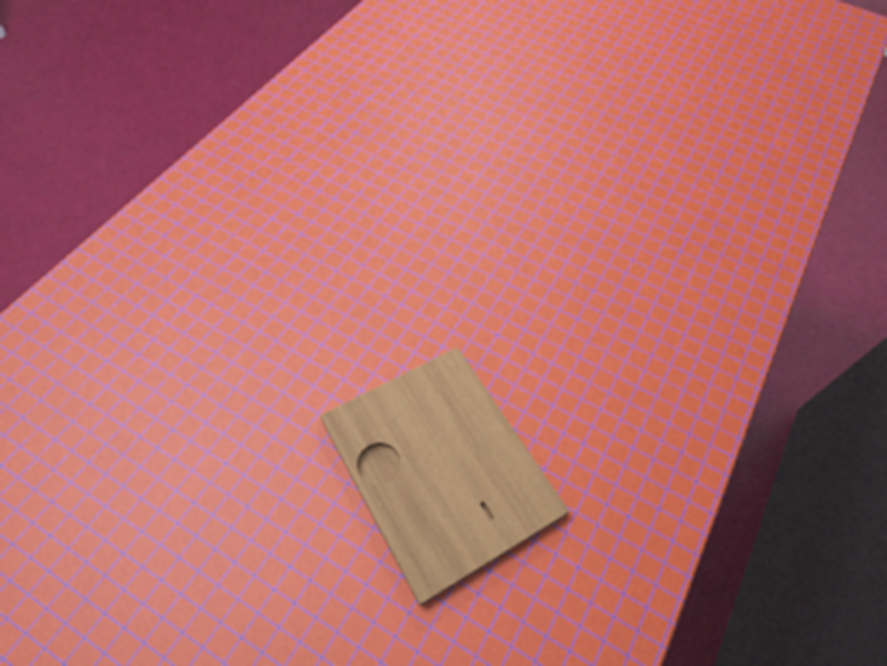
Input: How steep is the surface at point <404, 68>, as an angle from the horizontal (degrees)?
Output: about 0 deg
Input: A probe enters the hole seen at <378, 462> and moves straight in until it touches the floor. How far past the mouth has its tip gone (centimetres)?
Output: about 0.7 cm
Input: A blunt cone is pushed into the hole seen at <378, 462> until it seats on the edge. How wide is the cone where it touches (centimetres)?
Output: about 3.3 cm
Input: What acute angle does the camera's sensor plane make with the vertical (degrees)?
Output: about 59 deg
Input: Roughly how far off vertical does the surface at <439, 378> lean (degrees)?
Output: about 90 deg
